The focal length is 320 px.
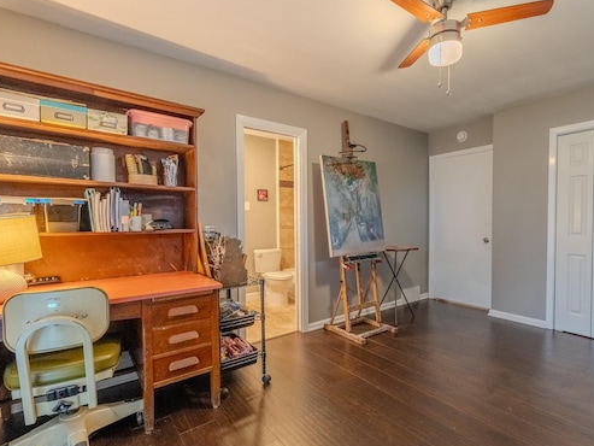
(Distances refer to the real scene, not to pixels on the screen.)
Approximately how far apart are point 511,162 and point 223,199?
323cm

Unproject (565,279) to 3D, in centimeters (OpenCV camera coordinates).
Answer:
(286, 59, 312)

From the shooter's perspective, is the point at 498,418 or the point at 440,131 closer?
the point at 498,418

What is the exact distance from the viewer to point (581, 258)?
118 inches

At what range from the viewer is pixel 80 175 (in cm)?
220

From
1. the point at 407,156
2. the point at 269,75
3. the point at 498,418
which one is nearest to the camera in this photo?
the point at 498,418

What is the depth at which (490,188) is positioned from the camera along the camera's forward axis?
3874 millimetres

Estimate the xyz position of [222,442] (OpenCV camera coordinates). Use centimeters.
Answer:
(-40, 122, 181)

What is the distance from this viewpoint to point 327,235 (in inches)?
142

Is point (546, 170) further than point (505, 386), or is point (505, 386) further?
point (546, 170)

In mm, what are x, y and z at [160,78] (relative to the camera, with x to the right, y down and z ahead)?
(-1035, -1113, 2648)

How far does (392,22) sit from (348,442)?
2560 mm

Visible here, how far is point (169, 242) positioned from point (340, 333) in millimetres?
1875

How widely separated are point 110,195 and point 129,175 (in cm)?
19

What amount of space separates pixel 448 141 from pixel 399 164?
821 millimetres

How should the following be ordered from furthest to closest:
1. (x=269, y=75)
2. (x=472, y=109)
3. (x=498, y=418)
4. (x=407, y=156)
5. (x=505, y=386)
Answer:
1. (x=407, y=156)
2. (x=472, y=109)
3. (x=269, y=75)
4. (x=505, y=386)
5. (x=498, y=418)

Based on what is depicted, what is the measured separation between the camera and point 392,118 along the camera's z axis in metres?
4.01

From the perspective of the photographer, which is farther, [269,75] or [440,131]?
[440,131]

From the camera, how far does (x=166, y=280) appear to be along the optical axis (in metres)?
2.30

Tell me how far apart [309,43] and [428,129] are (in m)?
2.76

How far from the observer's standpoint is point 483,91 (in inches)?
121

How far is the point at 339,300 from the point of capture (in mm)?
3509

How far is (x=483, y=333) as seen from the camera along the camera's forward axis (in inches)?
125
